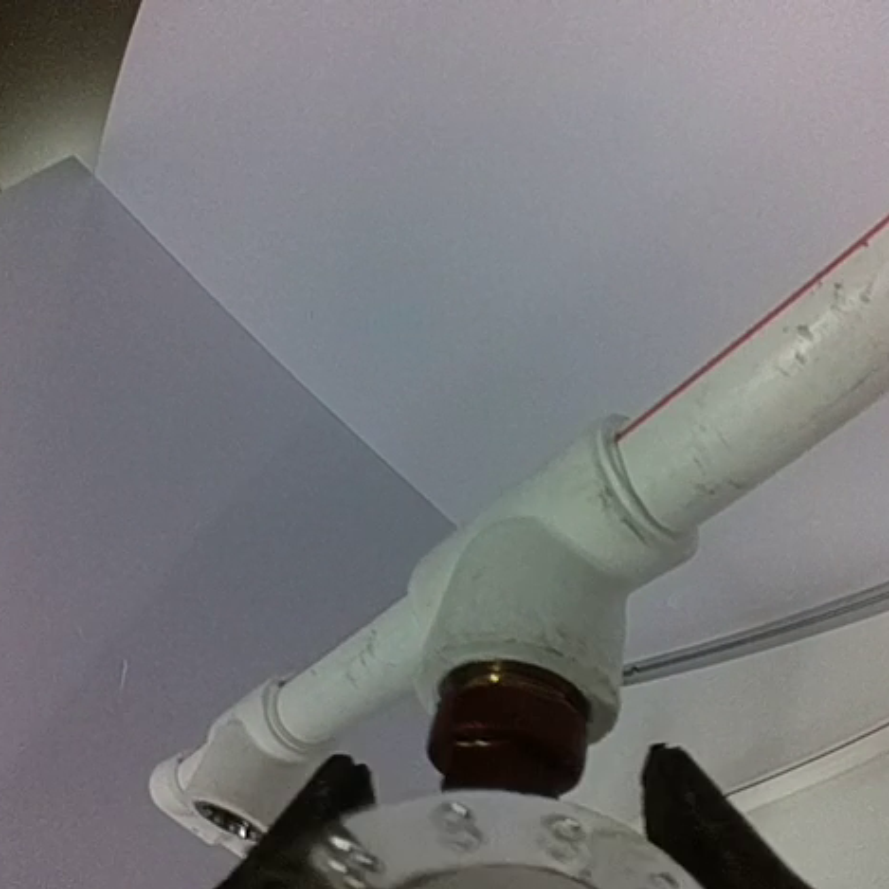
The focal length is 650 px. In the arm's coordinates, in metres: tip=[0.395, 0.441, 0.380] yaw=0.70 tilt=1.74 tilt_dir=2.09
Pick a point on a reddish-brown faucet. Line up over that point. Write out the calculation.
Reddish-brown faucet: at (510, 726)
Spot straight below the gripper: (533, 793)
Error right in the image ≈ 0.002 m
Error up in the image ≈ 0.010 m
Image right, in the arm's axes = (cos(yaw), sin(yaw)) = (cos(0.70), sin(0.70)) = (0.765, 0.644)
Image up, in the arm's axes = (-sin(yaw), cos(yaw)) = (-0.644, 0.765)
Move = error right × image right + error up × image up = 0.002 × (0.765, 0.644) + 0.010 × (-0.644, 0.765) = (-0.005, 0.009) m
New position = tip + move = (0.395, 0.441) + (-0.005, 0.009) = (0.390, 0.450) m
Length of the move = √((-0.005)² + 0.009²) = 0.010 m
Lined up to begin with (within 0.02 m)? 0.010 < 0.02, so yes
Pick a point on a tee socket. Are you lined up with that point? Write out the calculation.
Tee socket: at (522, 592)
Spot straight below the gripper: (533, 793)
Error right in the image ≈ 0.015 m
Error up in the image ≈ 0.030 m
Image right, in the arm's axes = (cos(yaw), sin(yaw)) = (cos(0.70), sin(0.70)) = (0.765, 0.644)
Image up, in the arm's axes = (-sin(yaw), cos(yaw)) = (-0.644, 0.765)
Move = error right × image right + error up × image up = 0.015 × (0.765, 0.644) + 0.030 × (-0.644, 0.765) = (-0.008, 0.033) m
New position = tip + move = (0.395, 0.441) + (-0.008, 0.033) = (0.387, 0.474) m
Length of the move = √((-0.008)² + 0.033²) = 0.034 m
Lined up (within 0.02 m)? 0.034 ≥ 0.02, so no
